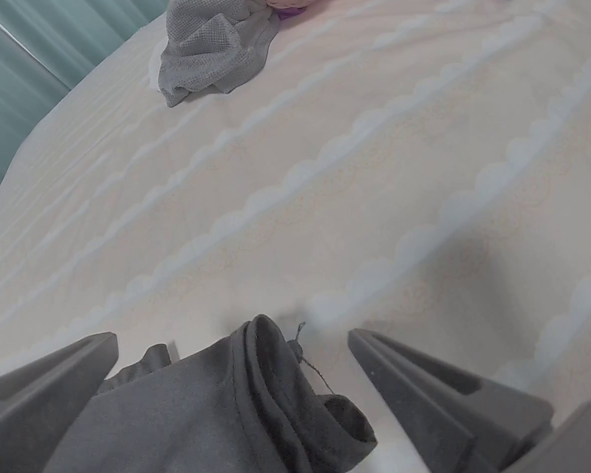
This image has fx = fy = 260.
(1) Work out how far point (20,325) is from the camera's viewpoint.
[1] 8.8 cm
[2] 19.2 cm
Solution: 2
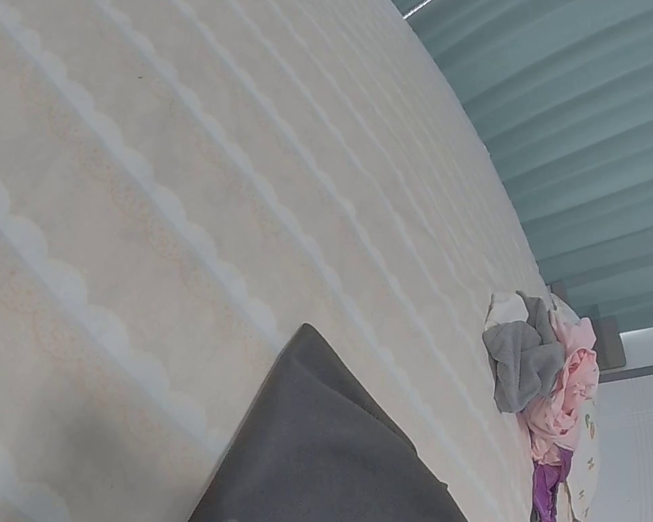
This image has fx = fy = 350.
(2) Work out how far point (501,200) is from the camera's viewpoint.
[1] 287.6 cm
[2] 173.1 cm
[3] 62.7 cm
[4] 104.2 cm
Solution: 4
